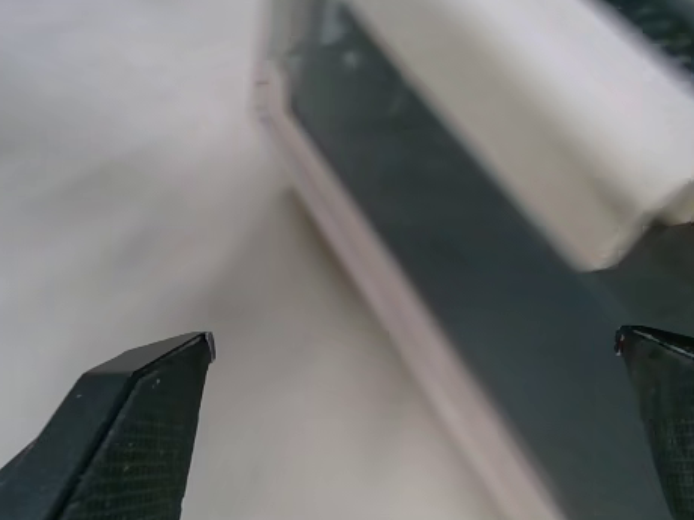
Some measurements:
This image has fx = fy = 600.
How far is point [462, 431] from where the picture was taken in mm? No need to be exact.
193 mm
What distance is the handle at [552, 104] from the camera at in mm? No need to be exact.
97 mm
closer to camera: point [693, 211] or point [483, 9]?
point [693, 211]
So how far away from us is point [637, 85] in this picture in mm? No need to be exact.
94 mm
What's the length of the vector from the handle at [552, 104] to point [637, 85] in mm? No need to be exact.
14 mm
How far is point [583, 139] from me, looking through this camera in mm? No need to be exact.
92 mm
